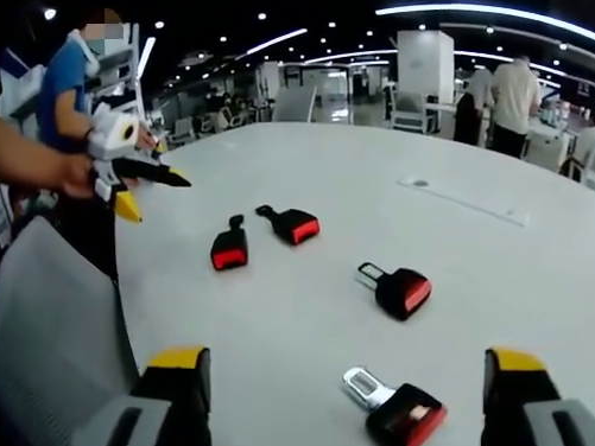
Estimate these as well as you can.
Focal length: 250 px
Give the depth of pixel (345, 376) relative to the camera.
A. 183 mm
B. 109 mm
A
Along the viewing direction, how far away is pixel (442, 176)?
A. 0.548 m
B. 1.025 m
A
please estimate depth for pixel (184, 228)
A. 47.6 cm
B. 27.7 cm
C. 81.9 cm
A
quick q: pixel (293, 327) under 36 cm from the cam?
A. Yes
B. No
A
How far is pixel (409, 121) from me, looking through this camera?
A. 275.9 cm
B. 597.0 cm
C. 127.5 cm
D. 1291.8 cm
A
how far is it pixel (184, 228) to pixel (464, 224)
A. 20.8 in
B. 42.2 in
A
